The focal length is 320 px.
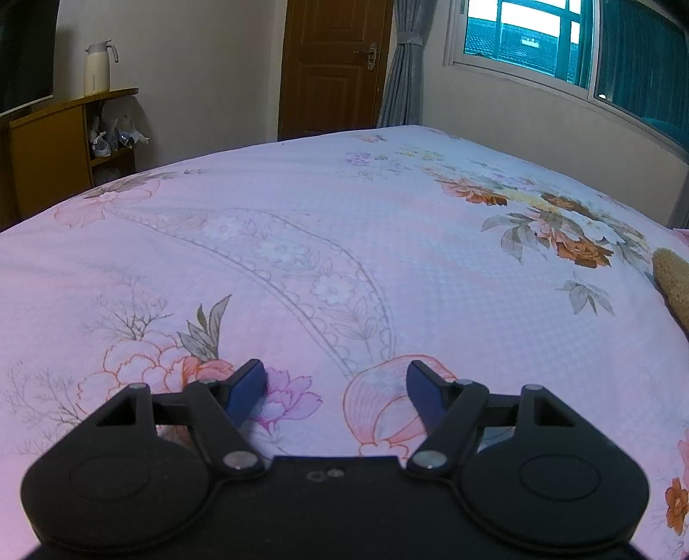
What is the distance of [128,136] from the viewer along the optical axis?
3.558 feet

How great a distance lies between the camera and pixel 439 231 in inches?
10.78

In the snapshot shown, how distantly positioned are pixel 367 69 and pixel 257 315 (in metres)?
1.926

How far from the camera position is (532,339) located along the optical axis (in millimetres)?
173

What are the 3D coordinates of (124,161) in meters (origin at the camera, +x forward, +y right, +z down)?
(1.176, -1.002, -0.629)

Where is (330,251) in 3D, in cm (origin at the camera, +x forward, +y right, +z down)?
(22.4, -0.5, -3.0)

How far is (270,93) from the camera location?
1.889m

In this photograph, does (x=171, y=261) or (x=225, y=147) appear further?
(x=225, y=147)

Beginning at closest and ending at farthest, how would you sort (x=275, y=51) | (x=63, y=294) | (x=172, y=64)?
(x=63, y=294)
(x=172, y=64)
(x=275, y=51)

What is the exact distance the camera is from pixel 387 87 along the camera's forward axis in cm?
146.4

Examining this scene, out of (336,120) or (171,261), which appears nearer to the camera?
(171,261)

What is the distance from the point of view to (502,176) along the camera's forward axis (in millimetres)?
537

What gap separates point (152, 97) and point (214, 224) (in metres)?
1.647

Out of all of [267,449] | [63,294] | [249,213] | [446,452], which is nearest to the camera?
[446,452]

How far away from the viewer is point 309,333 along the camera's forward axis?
6.38 inches

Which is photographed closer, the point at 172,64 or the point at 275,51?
the point at 172,64

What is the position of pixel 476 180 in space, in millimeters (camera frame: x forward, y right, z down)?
(455, 219, -181)

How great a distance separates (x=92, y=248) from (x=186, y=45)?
179.4 cm

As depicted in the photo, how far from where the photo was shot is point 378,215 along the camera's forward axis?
284 millimetres

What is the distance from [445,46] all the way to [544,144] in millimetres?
756

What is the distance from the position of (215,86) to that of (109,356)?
2.008m

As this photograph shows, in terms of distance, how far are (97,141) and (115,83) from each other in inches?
18.78

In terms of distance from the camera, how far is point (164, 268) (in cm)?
18.9
